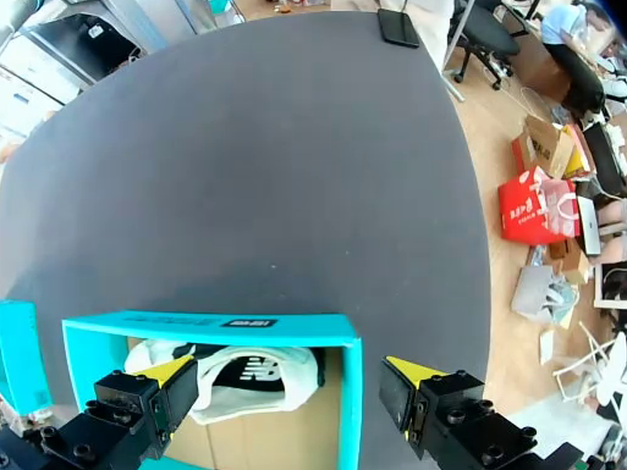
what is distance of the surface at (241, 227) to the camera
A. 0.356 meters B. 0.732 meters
A. 0.356 meters
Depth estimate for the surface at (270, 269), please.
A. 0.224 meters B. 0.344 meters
B. 0.344 meters
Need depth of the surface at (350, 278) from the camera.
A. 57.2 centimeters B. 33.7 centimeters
B. 33.7 centimeters
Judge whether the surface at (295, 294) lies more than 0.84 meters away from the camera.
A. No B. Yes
A. No
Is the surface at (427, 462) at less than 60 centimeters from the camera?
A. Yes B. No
A. Yes
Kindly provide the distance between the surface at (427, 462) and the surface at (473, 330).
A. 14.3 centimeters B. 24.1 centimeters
B. 24.1 centimeters
